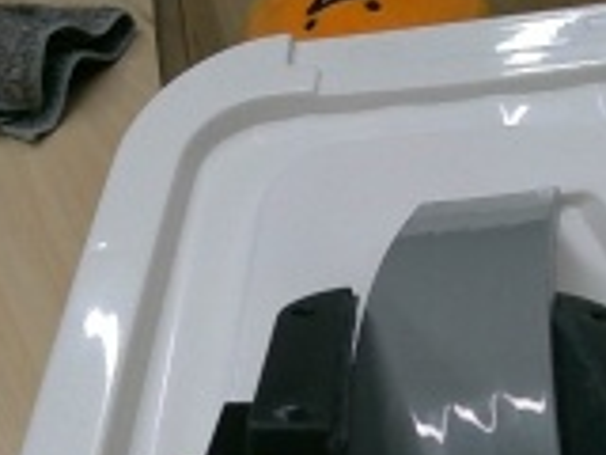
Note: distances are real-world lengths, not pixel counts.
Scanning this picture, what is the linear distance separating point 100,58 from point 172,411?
0.435 m

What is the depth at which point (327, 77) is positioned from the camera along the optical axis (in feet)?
0.595

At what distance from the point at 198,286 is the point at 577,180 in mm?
73

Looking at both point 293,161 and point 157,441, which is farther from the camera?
point 293,161

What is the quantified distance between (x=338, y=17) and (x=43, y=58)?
9.38 inches

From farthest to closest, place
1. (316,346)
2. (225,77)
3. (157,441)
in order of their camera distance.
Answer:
(225,77) > (157,441) > (316,346)

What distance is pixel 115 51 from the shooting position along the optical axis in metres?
0.544

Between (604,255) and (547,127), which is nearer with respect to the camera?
(604,255)

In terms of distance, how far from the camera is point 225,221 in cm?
16.4

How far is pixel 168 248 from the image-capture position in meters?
0.161

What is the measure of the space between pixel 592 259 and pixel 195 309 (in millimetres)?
68

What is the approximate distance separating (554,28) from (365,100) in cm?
4.6

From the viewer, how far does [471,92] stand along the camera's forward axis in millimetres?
173

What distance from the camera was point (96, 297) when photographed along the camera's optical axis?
152 millimetres

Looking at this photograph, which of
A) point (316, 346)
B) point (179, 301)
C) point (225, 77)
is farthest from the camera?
point (225, 77)

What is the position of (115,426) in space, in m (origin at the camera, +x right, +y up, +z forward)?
(-0.028, -0.030, 0.125)

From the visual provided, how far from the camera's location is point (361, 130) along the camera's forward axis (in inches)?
6.80

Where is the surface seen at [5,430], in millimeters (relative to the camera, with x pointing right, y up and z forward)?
(-121, -83, 340)

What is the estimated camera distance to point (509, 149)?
0.162 meters

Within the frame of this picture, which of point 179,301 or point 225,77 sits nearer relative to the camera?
point 179,301

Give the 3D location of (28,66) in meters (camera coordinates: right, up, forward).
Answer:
(-0.152, 0.089, 0.480)

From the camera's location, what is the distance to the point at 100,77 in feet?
1.746
